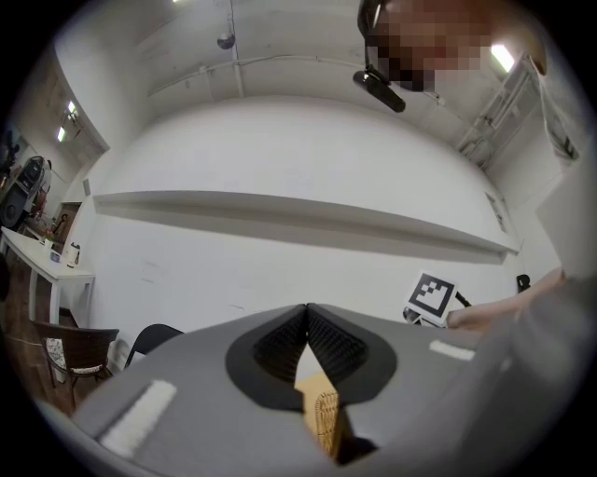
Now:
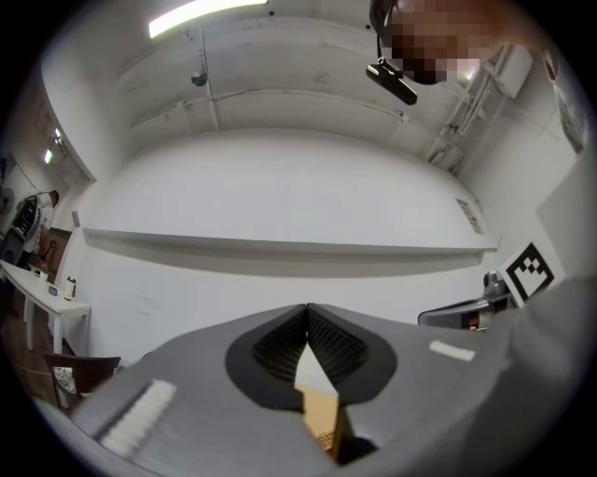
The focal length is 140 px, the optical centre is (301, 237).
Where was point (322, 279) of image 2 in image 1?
[357, 252]
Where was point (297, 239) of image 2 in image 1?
[336, 202]
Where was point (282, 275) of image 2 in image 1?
[313, 243]
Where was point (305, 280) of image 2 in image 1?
[339, 252]
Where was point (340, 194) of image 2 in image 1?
[379, 164]
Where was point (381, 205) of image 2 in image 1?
[420, 182]
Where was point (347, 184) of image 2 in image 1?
[385, 156]
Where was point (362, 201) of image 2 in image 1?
[401, 175]
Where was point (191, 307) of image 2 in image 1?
[204, 274]
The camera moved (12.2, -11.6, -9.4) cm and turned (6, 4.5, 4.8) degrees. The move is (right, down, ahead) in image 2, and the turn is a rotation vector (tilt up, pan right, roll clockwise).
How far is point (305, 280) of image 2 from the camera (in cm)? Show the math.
Same point in image 1: (339, 252)
Lens distortion: small
Without the rotation = (339, 252) rotated by (-6, -4.5, -4.8) degrees = (330, 264)
Shift in x = 330 - 305 = 25 px
Pixels from centre = 330 - 301 = 29 px
Depth = (focal length × move right - pixels from centre × move ahead) / shift = (140 × 12.2 - 29 × (-9.4)) / 25 = (1708 - (-272.6)) / 25 = 1980.6 / 25 = 79.2 cm
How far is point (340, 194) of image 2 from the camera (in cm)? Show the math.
Same point in image 1: (379, 164)
Lens distortion: too large to triangulate
Depth ≈ 94.7 cm
